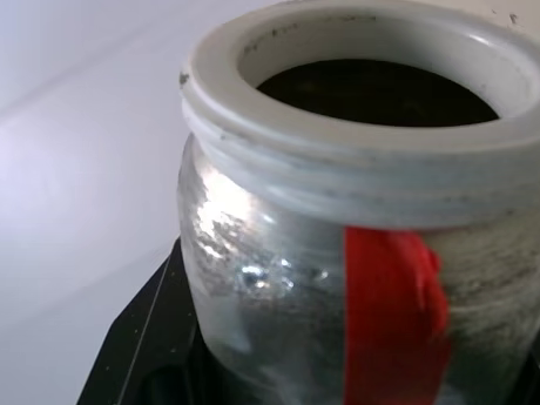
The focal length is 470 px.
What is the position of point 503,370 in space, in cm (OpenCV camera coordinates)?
(3.0, 2.2, 5.7)

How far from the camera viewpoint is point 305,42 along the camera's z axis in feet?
0.209

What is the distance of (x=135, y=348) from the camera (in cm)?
6.3

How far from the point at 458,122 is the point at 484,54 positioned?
0.010 m

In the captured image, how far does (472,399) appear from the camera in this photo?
0.058 meters

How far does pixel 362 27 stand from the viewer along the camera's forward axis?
62 millimetres

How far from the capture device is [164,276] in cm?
7.2

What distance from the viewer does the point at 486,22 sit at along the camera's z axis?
0.059 meters

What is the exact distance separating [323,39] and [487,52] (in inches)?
0.86

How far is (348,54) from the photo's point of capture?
6.5 cm

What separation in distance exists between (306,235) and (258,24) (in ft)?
0.097

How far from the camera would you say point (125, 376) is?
60 mm

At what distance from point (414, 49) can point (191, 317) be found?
1.90 inches

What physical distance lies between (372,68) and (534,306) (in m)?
0.039

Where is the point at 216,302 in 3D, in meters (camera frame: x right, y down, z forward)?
(-0.007, 0.012, 0.059)

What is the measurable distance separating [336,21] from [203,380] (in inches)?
2.07

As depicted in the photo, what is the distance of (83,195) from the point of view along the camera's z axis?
61.2cm

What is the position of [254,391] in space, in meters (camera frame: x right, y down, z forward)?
(-0.002, 0.025, 0.061)
